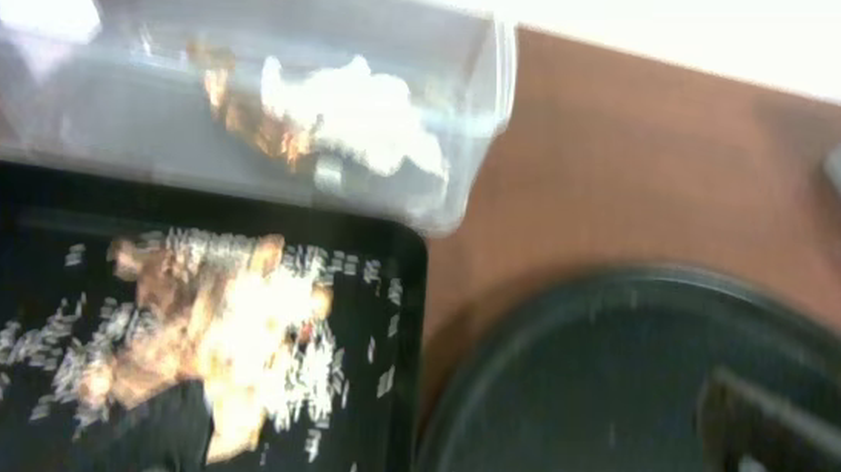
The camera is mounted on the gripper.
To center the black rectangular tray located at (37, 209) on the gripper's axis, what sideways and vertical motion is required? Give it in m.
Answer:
The in-plane displacement from the gripper axis to the black rectangular tray located at (37, 209) amounts to 0.249m to the left and 0.049m down.
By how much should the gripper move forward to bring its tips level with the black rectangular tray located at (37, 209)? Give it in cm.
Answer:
The forward offset of the black rectangular tray located at (37, 209) from the gripper's fingertips along the tool axis is 19.5cm.
